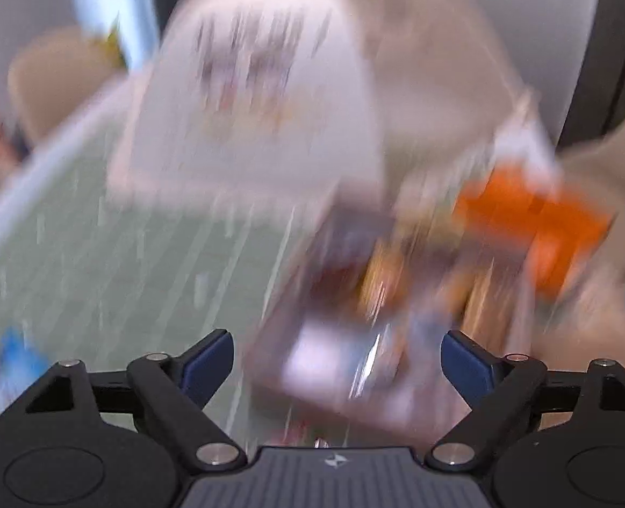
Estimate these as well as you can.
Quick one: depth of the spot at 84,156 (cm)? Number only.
57.9
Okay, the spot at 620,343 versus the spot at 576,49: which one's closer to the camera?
spot at 620,343
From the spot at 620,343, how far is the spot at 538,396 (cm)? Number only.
22.1
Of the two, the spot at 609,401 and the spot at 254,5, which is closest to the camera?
spot at 609,401
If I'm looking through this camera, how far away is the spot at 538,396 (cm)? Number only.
7.4
